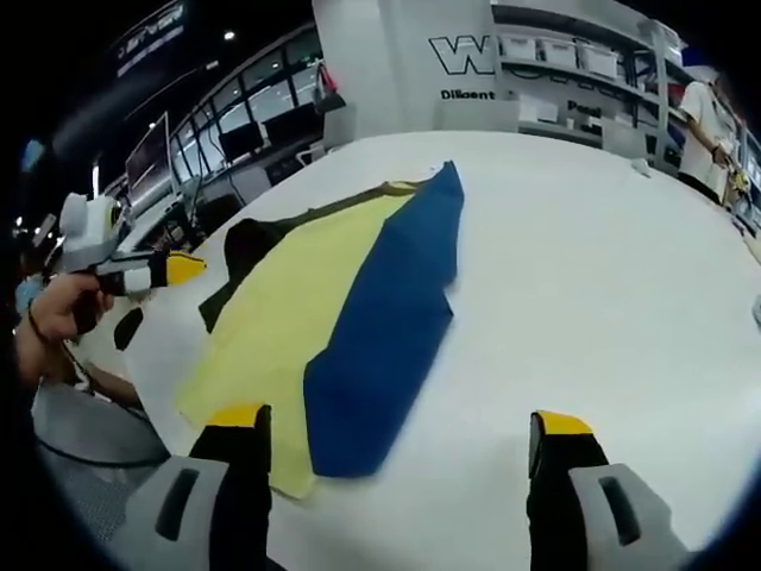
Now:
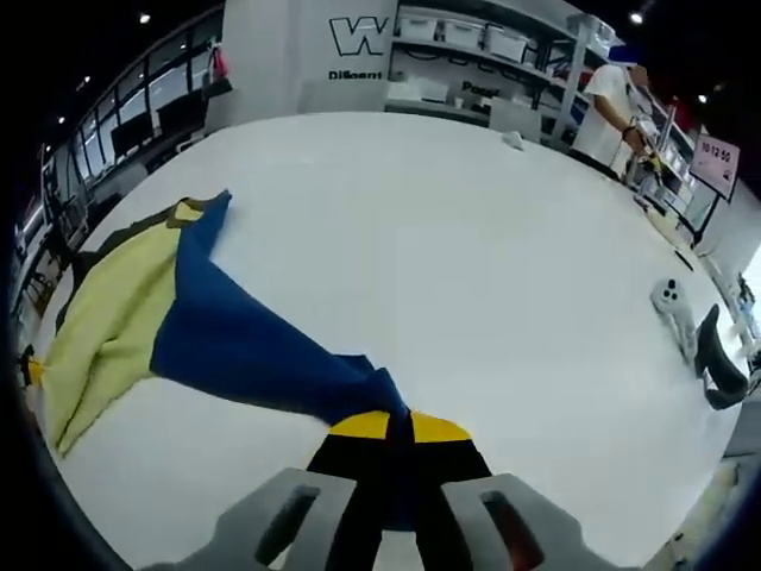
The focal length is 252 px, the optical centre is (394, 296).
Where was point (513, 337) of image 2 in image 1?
[520, 362]
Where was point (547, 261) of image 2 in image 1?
[555, 287]
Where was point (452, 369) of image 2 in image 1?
[462, 391]
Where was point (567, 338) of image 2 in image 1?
[570, 364]
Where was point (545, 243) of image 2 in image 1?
[553, 268]
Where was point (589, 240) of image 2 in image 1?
[595, 266]
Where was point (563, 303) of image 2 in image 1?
[568, 330]
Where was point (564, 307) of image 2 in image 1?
[569, 334]
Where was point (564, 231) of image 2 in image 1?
[572, 256]
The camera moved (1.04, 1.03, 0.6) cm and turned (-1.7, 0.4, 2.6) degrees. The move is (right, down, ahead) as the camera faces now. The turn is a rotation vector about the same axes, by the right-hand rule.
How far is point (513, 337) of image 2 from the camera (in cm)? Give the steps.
Same point in image 1: (520, 362)
Lens distortion: too large to triangulate
Depth by eye ≈ 15.3 cm
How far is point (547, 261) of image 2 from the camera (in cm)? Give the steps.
Same point in image 1: (555, 287)
Lens distortion: too large to triangulate
Depth by eye ≈ 19.5 cm
